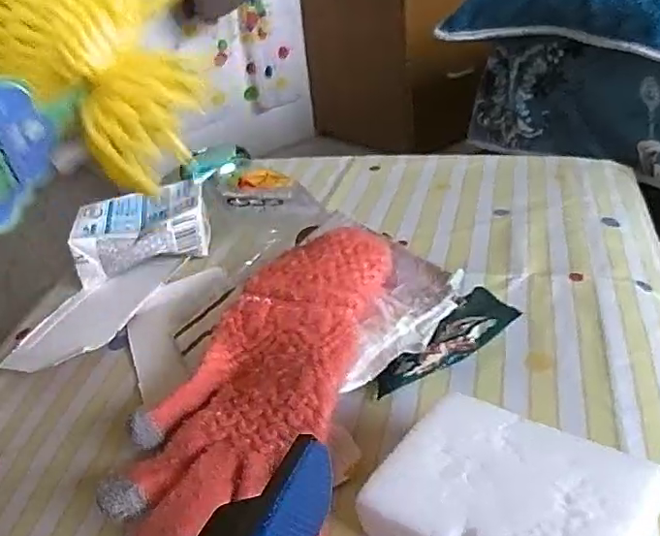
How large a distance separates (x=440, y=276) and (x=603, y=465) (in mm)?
132

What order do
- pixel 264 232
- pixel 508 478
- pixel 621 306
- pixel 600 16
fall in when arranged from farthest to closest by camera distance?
pixel 600 16 → pixel 264 232 → pixel 621 306 → pixel 508 478

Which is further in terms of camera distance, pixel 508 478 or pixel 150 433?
pixel 150 433

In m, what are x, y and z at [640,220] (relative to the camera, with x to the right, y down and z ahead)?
(0.243, -0.040, 0.427)

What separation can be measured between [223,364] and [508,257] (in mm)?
198

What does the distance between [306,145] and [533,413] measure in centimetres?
162.2

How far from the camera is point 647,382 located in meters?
0.266

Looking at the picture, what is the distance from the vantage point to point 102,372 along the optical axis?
345 mm

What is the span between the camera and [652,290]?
34.0cm

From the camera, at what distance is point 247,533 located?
8.6cm

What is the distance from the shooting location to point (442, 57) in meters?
1.506

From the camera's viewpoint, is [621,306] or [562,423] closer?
[562,423]

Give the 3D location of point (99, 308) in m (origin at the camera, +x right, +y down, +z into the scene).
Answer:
(-0.168, 0.026, 0.408)

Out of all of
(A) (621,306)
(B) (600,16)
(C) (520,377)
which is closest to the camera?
(C) (520,377)

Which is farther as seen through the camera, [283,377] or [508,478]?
[283,377]

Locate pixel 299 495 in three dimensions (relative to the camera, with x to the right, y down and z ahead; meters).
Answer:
(-0.007, 0.040, 0.102)

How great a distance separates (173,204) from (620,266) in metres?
0.324

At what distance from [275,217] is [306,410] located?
21.9cm

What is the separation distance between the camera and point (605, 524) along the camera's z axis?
173 millimetres

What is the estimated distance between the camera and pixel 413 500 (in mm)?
202

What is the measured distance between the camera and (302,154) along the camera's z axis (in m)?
1.770

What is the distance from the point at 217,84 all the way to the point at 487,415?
1556 millimetres

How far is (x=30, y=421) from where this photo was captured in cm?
31.7
